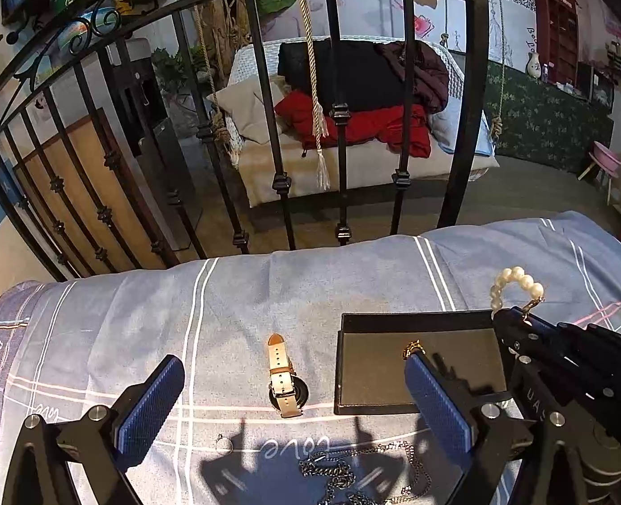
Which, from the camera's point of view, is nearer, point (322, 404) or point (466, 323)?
point (322, 404)

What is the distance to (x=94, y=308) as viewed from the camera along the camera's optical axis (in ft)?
1.07

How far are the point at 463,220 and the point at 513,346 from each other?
1.22m

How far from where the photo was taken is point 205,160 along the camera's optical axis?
1593 mm

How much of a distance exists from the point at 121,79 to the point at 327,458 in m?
1.09

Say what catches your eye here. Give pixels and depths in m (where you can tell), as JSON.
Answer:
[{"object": "chain necklace", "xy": [363, 480]}, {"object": "beige strap", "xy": [282, 380], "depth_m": 0.211}, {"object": "blue plaid bedspread", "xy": [295, 287], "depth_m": 0.329}, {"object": "small ring", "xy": [223, 443]}, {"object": "black iron bed rail", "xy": [278, 185], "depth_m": 0.489}, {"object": "black open box", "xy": [380, 367], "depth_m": 0.260}]

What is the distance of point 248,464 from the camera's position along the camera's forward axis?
19.4cm

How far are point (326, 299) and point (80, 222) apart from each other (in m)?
0.68

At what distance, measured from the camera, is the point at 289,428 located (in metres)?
0.22

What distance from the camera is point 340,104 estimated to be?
0.39 meters

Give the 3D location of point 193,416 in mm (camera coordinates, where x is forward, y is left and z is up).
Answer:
(225, 118, -166)

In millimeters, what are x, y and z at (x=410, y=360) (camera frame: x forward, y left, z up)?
(102, -42, -44)

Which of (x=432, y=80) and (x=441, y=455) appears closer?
(x=441, y=455)

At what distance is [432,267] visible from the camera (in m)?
0.34

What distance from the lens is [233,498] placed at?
16.7cm

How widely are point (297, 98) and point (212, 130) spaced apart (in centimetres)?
66.1

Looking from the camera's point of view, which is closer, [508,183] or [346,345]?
[346,345]

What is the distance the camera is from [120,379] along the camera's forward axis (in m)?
0.24
